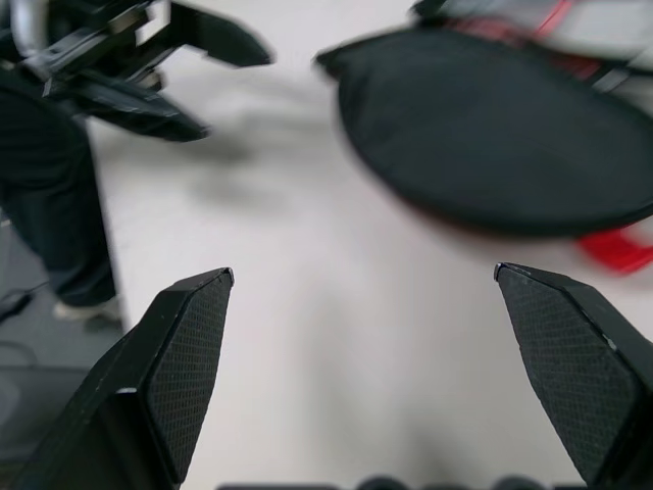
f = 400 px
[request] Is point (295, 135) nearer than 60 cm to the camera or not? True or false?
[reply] true
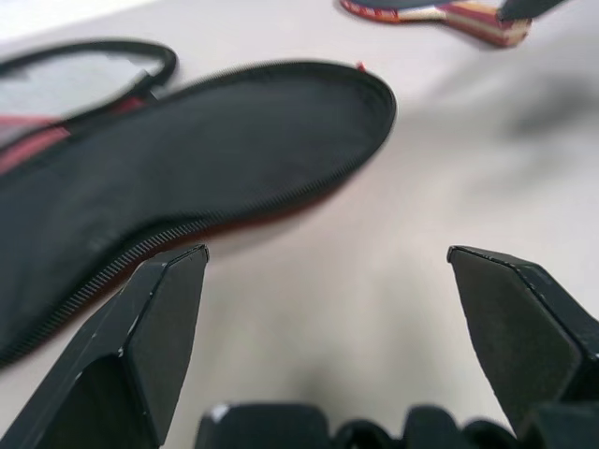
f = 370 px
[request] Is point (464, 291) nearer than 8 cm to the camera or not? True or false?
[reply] false
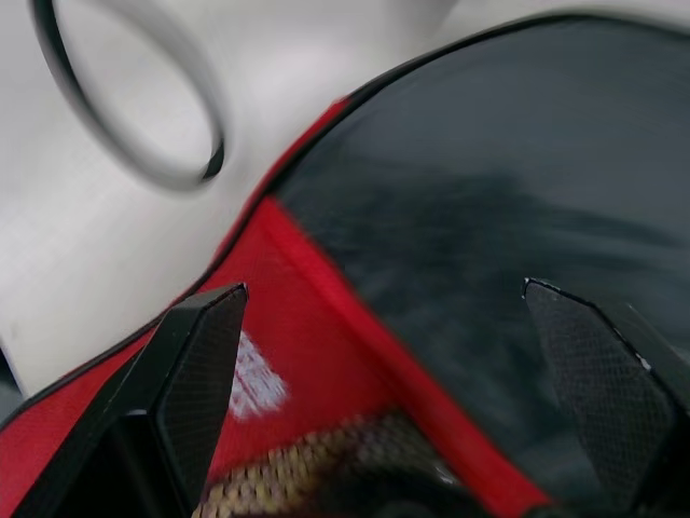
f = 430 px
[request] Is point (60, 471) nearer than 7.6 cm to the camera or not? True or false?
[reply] true
